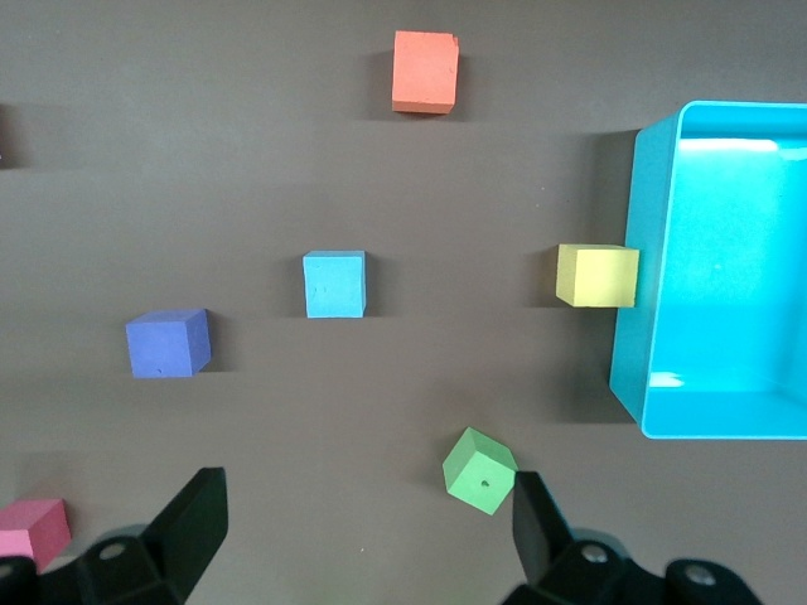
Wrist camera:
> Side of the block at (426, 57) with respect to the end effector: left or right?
Right.
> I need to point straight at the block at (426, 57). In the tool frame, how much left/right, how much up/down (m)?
0.032 m to the right, then 0.253 m up.
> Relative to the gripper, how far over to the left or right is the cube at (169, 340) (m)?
0.230 m to the left.
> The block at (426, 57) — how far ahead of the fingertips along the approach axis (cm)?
31.4 cm.
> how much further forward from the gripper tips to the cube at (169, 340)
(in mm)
339 mm.
